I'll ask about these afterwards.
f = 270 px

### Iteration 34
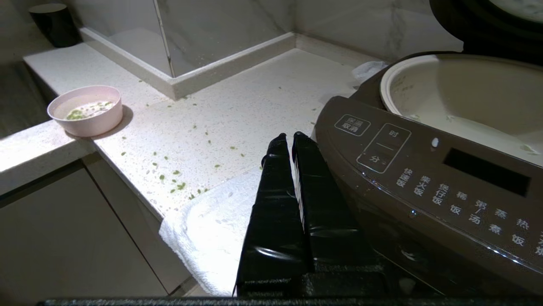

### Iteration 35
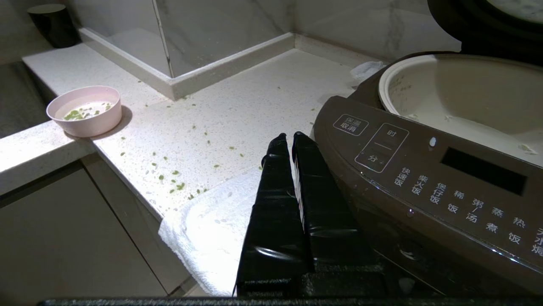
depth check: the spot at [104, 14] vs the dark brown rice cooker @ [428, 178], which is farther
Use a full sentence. Of the spot at [104, 14] and the dark brown rice cooker @ [428, 178], the one with the larger depth is the spot at [104, 14].
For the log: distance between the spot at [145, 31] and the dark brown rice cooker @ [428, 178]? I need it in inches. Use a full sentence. Going straight from the spot at [145, 31] to the dark brown rice cooker @ [428, 178] covers 22.4 inches.
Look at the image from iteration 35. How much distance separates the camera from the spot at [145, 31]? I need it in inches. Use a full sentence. Seen from the camera, the spot at [145, 31] lies at a depth of 21.1 inches.
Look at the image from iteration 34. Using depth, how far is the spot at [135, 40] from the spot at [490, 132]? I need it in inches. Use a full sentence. The distance from the spot at [135, 40] to the spot at [490, 132] is 26.6 inches.
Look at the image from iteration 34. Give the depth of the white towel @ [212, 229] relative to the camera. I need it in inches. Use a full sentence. The z-distance from the camera to the white towel @ [212, 229] is 13.5 inches.
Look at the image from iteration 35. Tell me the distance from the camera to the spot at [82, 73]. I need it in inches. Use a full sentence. From where the picture was taken, the spot at [82, 73] is about 25.9 inches away.
